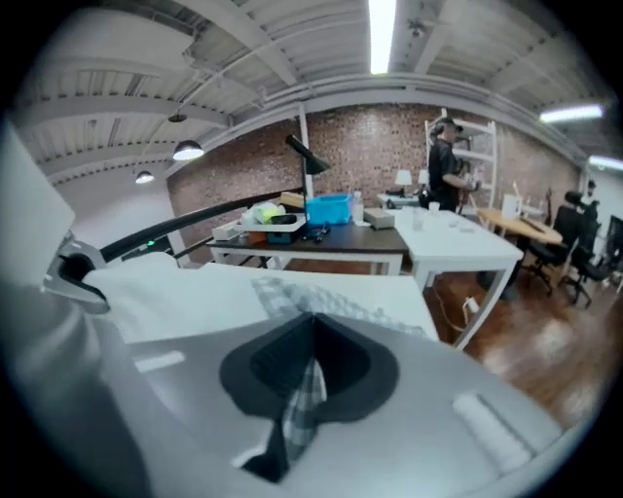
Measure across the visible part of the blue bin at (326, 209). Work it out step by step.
Real span ≈ 30.2 cm
Opposite edges: (306, 212), (351, 208)
Apparent span = √((351 − 306)² + (212 − 208)²) = 45 px
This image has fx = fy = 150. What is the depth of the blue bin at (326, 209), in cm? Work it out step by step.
Depth = focal length × real span / apparent span = 150 × 30.2 / 45 = 100.7 cm
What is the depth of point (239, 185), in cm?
326.1
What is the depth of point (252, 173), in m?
3.050
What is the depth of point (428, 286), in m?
1.247
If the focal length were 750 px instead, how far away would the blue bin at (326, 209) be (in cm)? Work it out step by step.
Depth = focal length × real span / apparent span = 750 × 30.2 / 45 = 503.3 cm
